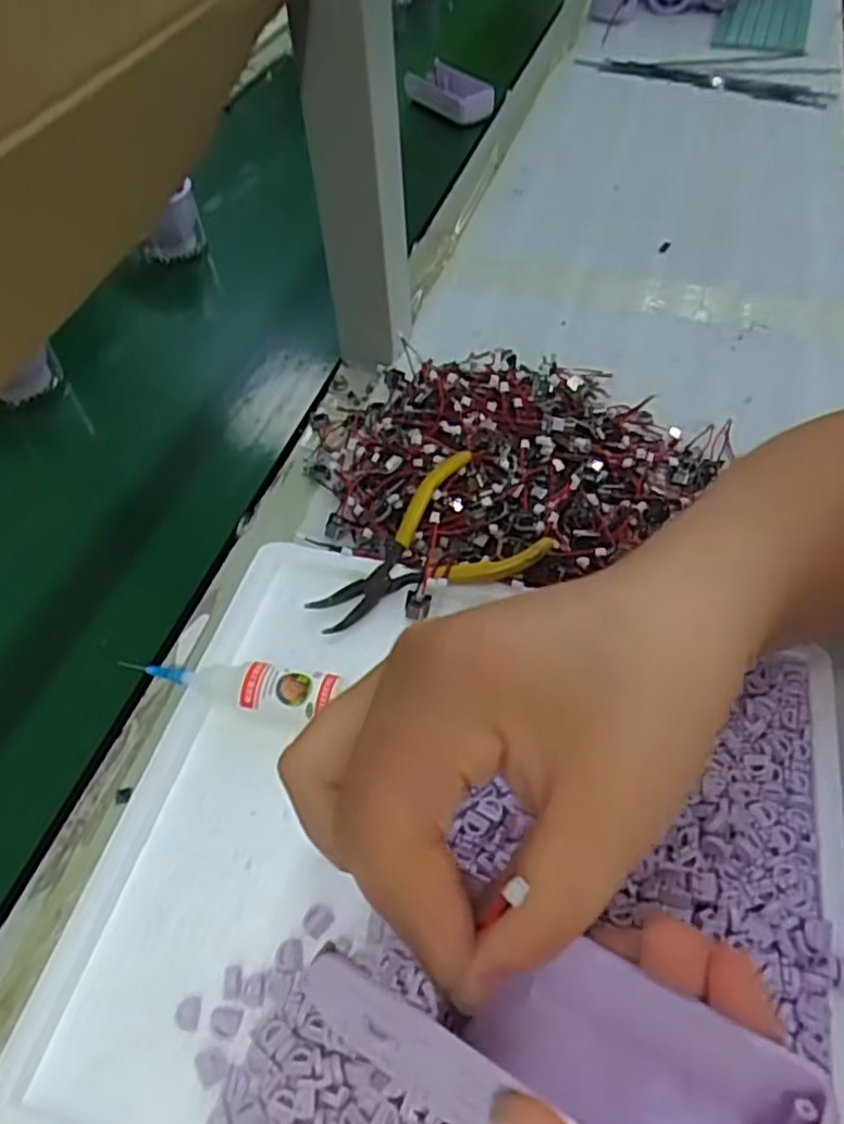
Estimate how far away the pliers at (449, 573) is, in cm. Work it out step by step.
Edge pixels: (305, 608), (470, 451)
Actual size across the line of sight ≈ 11.2 cm
Size in pixels = √((470 − 305)² + (608 − 451)²) = 228 px
Focal length ≈ 740 px
Depth = focal length × actual size ÷ size in pixels = 740 × 11.2 ÷ 228 = 36.4 cm
